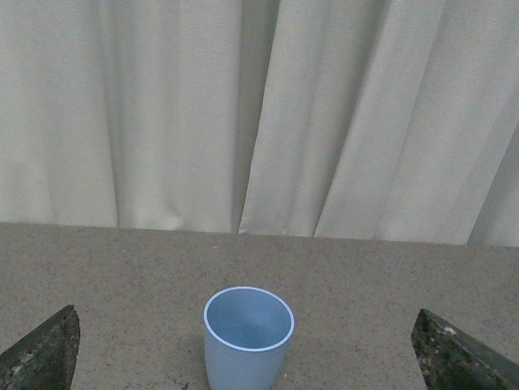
how far is the blue cup at pixel (248, 321) off the gripper centerline, left or right?

3.3 cm right

Compute the distance along the gripper's forward axis from the finger tips to the blue cup at pixel (248, 321).

23.1 cm

